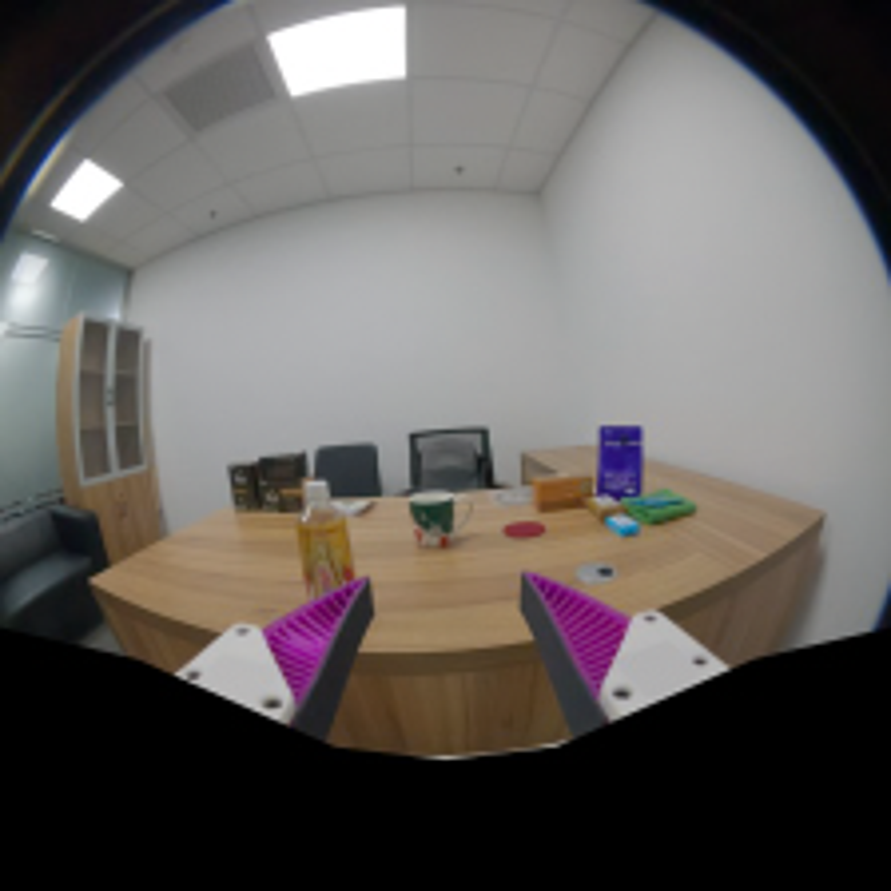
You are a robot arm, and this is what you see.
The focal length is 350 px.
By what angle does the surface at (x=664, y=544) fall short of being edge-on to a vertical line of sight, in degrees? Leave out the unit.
90
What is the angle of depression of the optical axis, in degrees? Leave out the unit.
6
